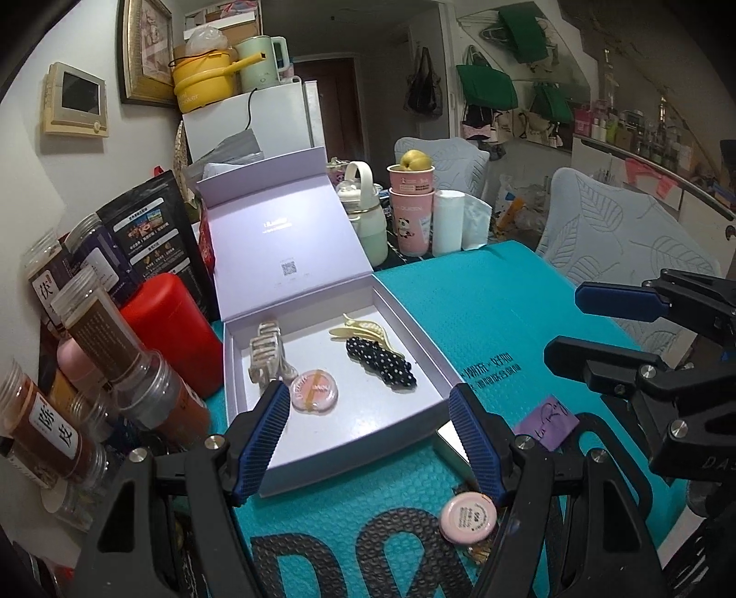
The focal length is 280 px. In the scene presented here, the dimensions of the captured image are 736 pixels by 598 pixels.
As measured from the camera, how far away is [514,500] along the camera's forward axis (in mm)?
52

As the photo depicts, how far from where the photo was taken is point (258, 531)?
7.54 inches

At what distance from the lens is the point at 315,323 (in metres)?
0.41

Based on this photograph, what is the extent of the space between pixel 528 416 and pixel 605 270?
39.8 centimetres

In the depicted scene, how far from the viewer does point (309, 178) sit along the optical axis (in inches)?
17.90

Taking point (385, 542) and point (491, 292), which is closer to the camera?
point (385, 542)

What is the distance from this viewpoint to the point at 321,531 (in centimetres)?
19.5

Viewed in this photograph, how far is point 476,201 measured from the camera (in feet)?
1.54

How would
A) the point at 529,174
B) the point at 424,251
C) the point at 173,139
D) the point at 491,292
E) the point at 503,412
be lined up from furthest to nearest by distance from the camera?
the point at 529,174 → the point at 173,139 → the point at 424,251 → the point at 491,292 → the point at 503,412

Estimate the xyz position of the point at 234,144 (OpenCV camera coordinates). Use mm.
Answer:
(-291, -369, 496)

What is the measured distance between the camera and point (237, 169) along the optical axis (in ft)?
1.26

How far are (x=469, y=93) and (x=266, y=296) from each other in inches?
74.70

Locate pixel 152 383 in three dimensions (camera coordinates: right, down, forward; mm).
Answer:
(-204, 69, 207)

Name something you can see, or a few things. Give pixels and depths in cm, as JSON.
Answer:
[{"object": "purple card", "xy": [548, 421], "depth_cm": 23.3}, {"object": "open lilac box", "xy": [414, 354], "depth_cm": 33.8}, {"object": "red canister", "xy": [170, 331], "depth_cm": 25.7}, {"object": "cream clip", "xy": [364, 332], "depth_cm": 36.6}, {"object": "black beaded clip", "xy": [382, 364], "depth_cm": 31.5}, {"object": "black pouch", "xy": [143, 239], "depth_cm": 29.1}]

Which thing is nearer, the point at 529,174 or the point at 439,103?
the point at 439,103

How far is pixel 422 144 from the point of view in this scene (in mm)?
817

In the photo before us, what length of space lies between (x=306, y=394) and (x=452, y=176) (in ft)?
2.29

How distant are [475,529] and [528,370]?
8.19 inches
